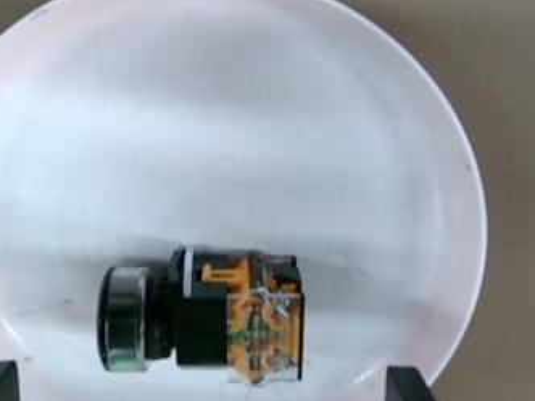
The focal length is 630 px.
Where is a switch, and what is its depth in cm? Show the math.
Location: (205, 319)
Opposite edges: (99, 306), (303, 322)
Span in pixels = sqrt((303 - 99)^2 + (322 - 306)^2) = 205 px
Physical span: about 6.6 cm
Depth = focal length * physical span / span in pixels = 630 * 6.6 / 205 = 20.3 cm
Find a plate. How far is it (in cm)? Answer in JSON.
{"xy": [211, 119], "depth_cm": 20.6}
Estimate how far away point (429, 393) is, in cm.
13.3
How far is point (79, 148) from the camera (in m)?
0.209
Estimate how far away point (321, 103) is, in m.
0.203
